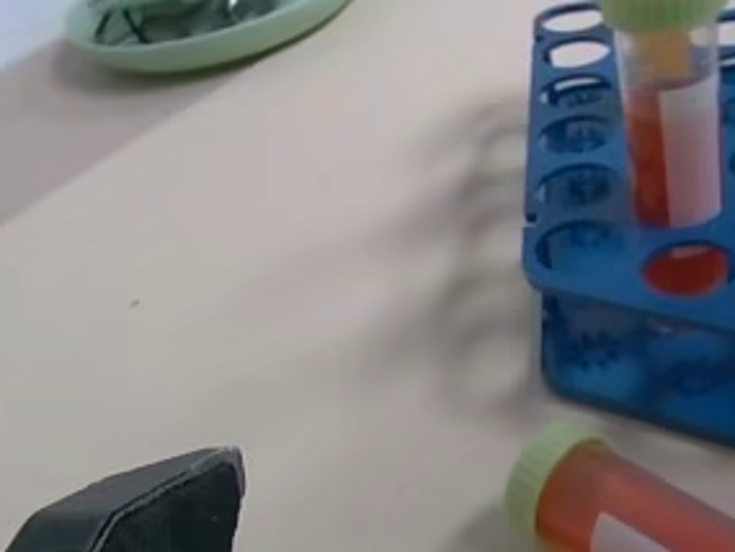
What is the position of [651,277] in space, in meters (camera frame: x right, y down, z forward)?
(0.082, 0.000, 0.289)

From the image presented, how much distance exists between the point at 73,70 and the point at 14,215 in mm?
174

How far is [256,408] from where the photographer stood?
1.124 feet

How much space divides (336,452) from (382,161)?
0.598 feet

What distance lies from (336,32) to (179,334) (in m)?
0.279

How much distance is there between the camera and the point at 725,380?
0.290m

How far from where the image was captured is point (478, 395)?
1.046 ft

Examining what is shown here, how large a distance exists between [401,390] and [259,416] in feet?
0.156

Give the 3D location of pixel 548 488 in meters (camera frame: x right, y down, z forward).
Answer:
(0.045, 0.053, 0.247)

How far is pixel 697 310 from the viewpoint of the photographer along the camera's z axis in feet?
0.858

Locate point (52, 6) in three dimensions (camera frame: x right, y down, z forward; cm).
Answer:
(-20.2, -17.4, 71.6)

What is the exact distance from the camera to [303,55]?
59.4cm

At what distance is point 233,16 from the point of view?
2.037ft

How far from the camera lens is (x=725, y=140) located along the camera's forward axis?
32.7 centimetres

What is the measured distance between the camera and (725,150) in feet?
1.061

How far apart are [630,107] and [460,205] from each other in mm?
140

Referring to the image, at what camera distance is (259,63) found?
0.602 meters
